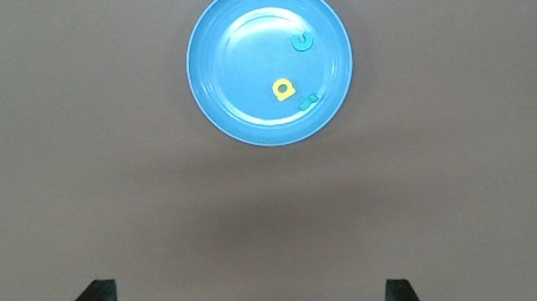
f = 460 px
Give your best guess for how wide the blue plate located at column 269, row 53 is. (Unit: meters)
0.197
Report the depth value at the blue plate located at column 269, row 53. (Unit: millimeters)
558
